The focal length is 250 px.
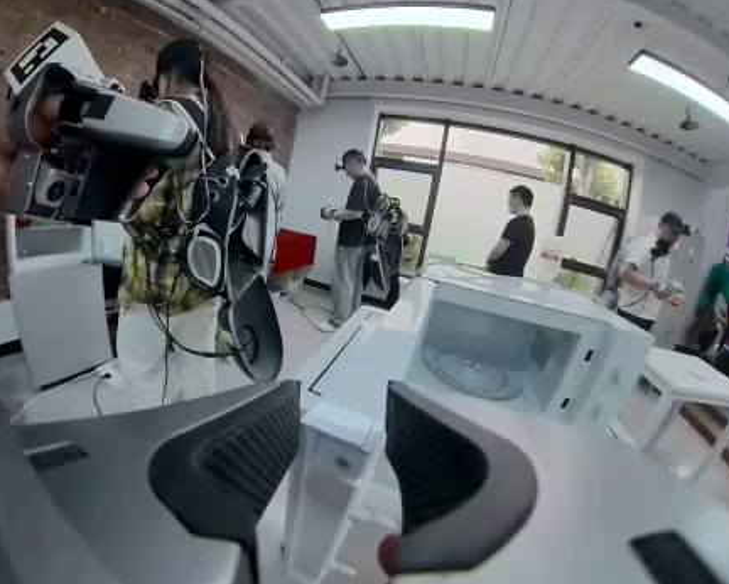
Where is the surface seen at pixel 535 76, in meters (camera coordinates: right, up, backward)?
(1.906, 2.220, -1.882)

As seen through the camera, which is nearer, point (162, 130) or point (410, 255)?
point (162, 130)

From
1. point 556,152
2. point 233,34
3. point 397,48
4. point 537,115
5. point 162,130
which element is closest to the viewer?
point 162,130

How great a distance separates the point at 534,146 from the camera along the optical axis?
2.818 m

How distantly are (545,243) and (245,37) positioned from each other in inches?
148.69

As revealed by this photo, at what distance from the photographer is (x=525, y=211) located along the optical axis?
2021 mm

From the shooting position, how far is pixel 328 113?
3202mm

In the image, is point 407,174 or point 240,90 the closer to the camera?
point 240,90

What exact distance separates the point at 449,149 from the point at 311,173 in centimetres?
206.3

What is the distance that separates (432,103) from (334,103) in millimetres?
1441

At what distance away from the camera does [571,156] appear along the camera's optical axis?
104.21 inches

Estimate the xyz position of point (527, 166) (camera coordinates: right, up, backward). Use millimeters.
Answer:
(2277, 1656, -2934)

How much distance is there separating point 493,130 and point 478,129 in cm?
21.4

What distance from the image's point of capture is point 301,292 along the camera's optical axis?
3.513 meters

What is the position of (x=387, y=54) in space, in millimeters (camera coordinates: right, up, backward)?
(306, 2644, -2148)

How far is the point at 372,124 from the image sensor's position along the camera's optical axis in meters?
3.106

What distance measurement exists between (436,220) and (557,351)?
3.250 m

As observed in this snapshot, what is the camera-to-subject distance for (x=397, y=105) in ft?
9.539

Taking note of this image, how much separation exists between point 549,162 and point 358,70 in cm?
286.9

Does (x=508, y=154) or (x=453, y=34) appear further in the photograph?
(x=508, y=154)

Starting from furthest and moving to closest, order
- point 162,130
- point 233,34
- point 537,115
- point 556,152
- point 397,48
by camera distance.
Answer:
point 556,152 → point 537,115 → point 397,48 → point 233,34 → point 162,130

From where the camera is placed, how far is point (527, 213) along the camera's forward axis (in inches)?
79.71

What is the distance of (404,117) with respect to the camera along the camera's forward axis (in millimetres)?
3172
